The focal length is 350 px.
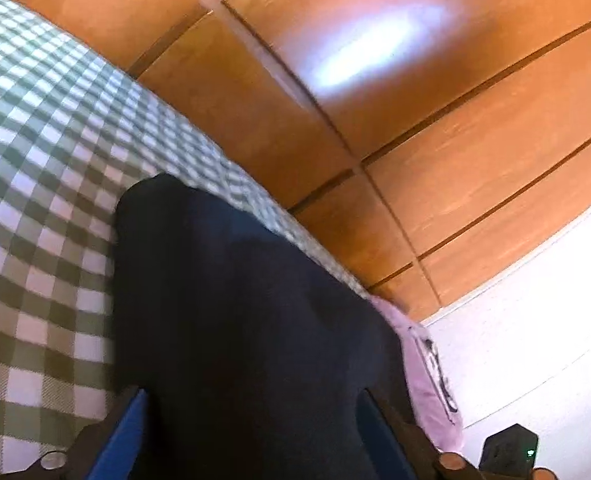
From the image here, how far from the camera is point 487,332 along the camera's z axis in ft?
3.300

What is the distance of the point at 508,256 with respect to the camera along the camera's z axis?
1.019 m

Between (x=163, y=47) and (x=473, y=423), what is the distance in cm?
124.5

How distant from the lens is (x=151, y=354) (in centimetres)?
13.3

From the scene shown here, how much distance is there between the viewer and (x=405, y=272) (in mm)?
917

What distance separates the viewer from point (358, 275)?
875mm

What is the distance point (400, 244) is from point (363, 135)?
335mm

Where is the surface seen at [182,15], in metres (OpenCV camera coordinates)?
(-0.136, -0.305, 0.377)

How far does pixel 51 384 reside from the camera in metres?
0.105

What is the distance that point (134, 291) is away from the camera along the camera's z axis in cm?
15.4

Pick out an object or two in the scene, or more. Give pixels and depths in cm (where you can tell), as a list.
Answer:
- wood panels (461, 84): 56.3 cm
- pants (239, 329)
- pink pillow (427, 375): 65.6 cm

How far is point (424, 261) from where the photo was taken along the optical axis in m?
0.904

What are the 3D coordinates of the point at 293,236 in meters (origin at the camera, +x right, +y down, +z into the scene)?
(-0.003, -0.006, 0.538)

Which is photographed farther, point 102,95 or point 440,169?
point 440,169

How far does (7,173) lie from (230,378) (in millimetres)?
162

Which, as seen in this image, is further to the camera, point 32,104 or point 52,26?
point 52,26

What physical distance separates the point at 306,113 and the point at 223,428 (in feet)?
1.659

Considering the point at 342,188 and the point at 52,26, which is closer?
the point at 52,26
